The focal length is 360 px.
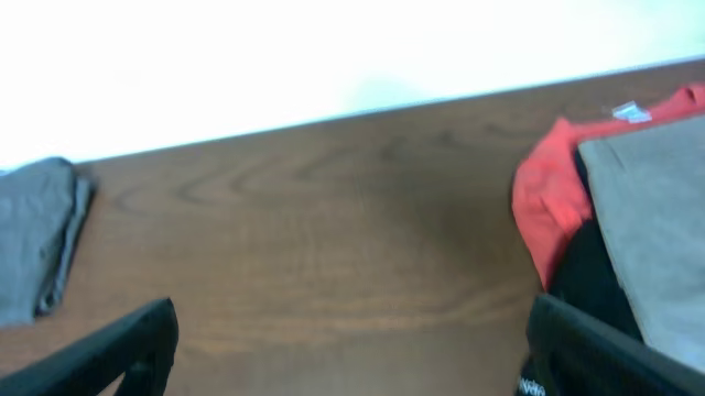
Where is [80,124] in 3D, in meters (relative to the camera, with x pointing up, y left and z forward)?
(0.113, 0.422, 0.556)

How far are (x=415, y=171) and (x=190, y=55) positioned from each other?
0.350 m

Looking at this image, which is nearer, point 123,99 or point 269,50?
point 269,50

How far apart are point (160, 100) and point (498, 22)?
1.627 feet

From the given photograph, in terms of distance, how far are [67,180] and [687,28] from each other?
100.9 cm

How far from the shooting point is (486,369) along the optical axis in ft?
1.295

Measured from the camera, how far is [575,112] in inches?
21.81

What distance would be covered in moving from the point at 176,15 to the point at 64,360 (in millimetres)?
456

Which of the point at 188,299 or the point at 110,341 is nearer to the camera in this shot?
the point at 110,341

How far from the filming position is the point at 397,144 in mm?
569

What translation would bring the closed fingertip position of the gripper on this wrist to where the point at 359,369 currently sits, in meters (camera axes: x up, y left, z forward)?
(-0.166, -0.012, 0.319)

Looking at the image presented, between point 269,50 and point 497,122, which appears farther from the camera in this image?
point 497,122

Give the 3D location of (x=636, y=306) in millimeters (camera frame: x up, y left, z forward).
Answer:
(-118, -308, 380)

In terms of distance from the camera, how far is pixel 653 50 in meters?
0.562

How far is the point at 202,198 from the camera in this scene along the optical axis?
572mm

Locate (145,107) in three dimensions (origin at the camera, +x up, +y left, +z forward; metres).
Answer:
(0.135, 0.307, 0.537)

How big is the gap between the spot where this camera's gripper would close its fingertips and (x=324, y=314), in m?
0.375

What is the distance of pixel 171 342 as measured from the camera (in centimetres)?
9.4

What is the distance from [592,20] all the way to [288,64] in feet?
1.423

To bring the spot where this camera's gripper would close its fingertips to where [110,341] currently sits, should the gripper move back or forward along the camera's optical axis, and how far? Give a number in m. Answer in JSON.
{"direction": "back", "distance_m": 0.023}

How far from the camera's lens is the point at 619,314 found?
38.6 cm

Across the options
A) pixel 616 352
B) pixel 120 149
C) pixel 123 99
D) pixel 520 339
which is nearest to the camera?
pixel 616 352

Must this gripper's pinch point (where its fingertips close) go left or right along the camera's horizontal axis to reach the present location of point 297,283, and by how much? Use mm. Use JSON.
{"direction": "left", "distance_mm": 68}

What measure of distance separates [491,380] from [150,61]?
0.570 meters

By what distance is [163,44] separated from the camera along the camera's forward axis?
0.447 metres

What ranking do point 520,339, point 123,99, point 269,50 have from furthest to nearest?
point 123,99 → point 269,50 → point 520,339

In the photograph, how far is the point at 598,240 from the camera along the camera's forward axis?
0.425 meters
